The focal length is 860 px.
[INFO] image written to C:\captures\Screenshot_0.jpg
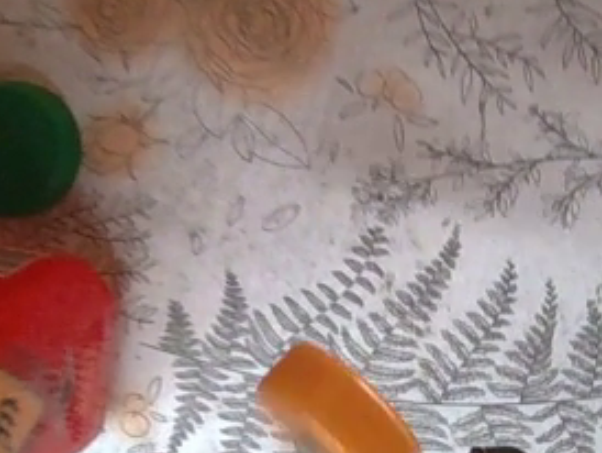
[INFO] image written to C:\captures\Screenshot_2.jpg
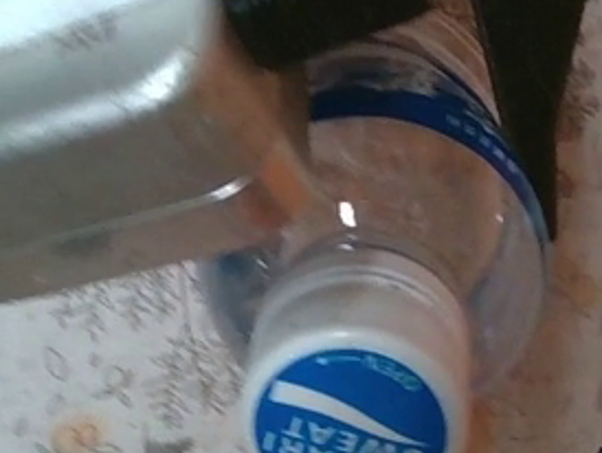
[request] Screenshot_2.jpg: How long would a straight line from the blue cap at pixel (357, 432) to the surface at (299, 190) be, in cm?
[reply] approx. 3.9 cm
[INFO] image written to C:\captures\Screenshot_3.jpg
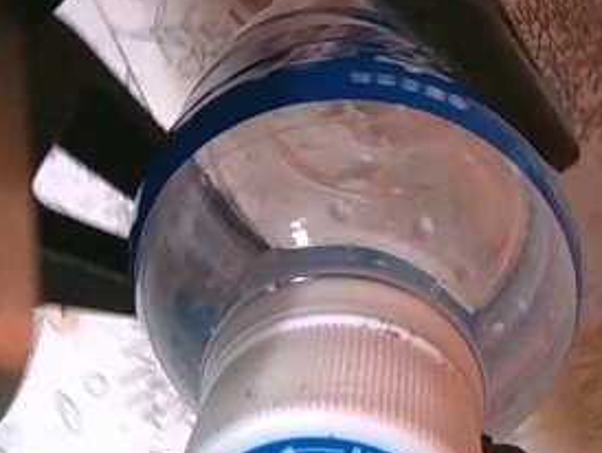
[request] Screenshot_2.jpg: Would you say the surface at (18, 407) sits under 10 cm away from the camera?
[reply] no
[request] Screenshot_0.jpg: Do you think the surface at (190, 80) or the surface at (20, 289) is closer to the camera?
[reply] the surface at (20, 289)
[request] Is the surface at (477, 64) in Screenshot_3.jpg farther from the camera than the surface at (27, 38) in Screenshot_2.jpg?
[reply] yes
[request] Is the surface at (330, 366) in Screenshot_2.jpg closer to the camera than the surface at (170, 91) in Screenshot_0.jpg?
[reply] yes
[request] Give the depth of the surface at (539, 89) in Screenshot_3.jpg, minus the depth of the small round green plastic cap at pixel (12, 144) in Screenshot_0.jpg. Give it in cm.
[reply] -13.0 cm
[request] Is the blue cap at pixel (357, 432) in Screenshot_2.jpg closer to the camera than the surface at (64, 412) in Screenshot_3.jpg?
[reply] yes
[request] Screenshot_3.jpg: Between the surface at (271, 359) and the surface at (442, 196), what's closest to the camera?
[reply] the surface at (271, 359)
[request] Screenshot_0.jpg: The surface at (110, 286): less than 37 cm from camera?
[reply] yes
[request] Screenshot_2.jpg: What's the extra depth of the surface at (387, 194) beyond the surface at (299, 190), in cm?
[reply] approx. 5.0 cm
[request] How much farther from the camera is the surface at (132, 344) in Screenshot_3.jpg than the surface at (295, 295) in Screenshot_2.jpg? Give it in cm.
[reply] 13.7 cm
